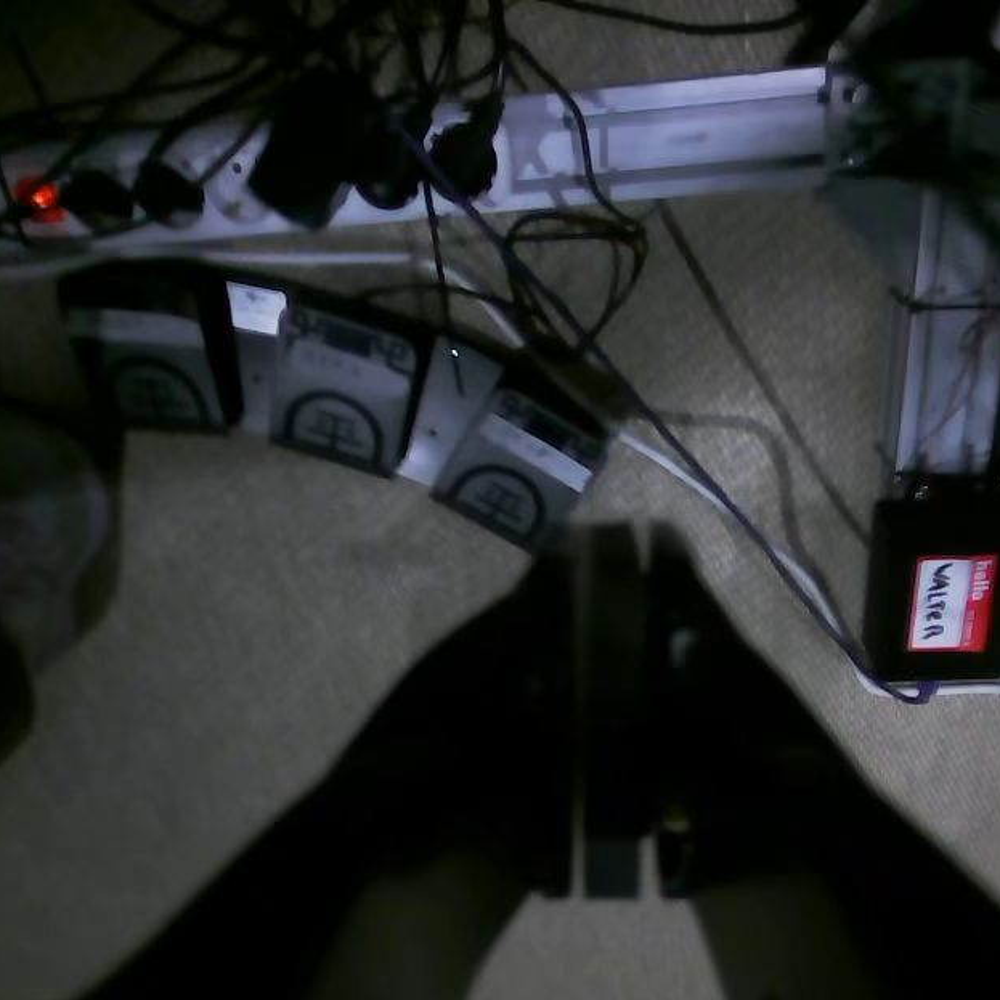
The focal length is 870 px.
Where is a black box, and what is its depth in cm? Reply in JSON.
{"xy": [946, 591], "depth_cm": 58.7}
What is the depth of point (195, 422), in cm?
60.4
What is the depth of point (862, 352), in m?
0.595
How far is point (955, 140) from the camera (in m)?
0.439
